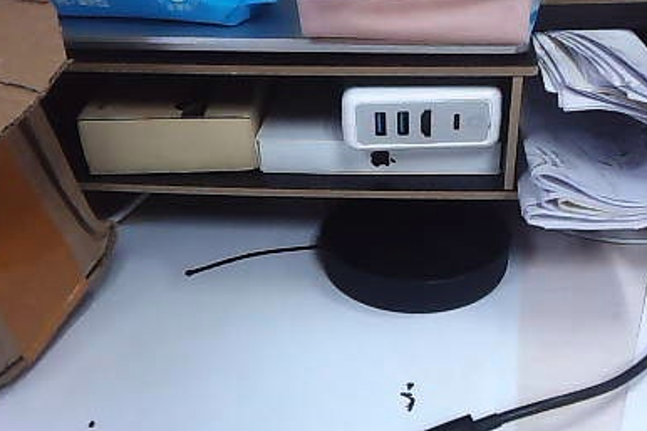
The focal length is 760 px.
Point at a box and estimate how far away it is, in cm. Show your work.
Location: (195, 128)
Edge pixels: (79, 127), (258, 127)
Size in the image = 258 - 79 = 179 px
Real size ≈ 9.4 cm
Depth = focal length · real size / size in the image = 760 · 9.4 / 179 = 39.9 cm
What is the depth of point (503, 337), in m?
0.360
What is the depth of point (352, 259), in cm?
38.7
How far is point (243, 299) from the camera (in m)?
0.389
